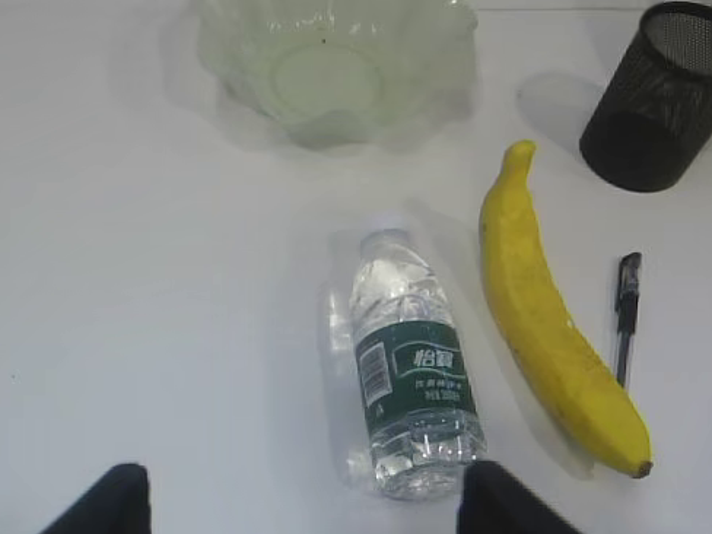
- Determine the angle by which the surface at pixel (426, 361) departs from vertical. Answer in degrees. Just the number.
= 90
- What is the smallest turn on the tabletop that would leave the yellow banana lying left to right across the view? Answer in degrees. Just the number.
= 72
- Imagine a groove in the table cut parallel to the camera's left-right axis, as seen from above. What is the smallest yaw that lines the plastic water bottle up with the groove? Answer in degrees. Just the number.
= 81
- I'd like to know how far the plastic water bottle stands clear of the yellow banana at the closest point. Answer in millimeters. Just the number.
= 46
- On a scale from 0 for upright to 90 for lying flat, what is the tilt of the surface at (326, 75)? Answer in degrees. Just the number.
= 88
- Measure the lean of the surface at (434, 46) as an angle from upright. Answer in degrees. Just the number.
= 47
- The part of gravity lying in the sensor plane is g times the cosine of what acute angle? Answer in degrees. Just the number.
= 52
